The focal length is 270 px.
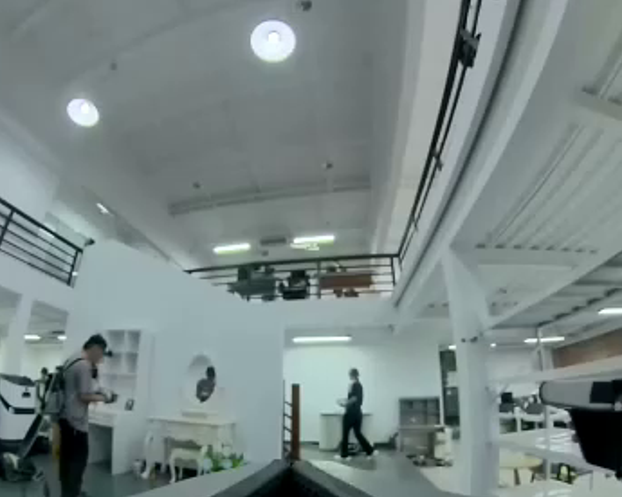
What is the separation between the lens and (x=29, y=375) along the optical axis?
8.100 ft

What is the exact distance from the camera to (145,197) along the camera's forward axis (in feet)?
19.18

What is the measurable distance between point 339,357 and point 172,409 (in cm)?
324.4

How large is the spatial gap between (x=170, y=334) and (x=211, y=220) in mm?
4096

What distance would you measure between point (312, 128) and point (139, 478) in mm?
5938

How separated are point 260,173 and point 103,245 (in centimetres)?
342.0

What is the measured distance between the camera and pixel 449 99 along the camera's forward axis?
252.8 centimetres

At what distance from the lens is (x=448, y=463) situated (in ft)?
11.76

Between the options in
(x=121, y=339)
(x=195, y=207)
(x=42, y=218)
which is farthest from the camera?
(x=195, y=207)

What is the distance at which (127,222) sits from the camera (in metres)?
5.36

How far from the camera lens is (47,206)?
374.4 cm

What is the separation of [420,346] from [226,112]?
560.6cm

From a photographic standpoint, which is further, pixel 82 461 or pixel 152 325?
pixel 152 325

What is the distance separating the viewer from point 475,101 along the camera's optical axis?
1602mm

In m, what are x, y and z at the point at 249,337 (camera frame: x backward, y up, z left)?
(-3.207, -1.095, 0.764)

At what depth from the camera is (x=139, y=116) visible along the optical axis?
4.33 meters

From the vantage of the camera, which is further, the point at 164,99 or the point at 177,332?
the point at 164,99

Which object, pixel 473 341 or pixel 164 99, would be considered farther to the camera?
pixel 164 99

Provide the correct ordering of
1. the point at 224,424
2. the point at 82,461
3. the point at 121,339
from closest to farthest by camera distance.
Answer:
the point at 82,461
the point at 224,424
the point at 121,339

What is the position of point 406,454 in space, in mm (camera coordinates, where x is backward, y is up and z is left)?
(-3871, -3574, -1849)

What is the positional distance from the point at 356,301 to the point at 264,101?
3804 millimetres

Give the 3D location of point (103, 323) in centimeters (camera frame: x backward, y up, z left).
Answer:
(-332.5, -96.1, 311.7)

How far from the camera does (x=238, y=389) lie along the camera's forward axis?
2838 millimetres
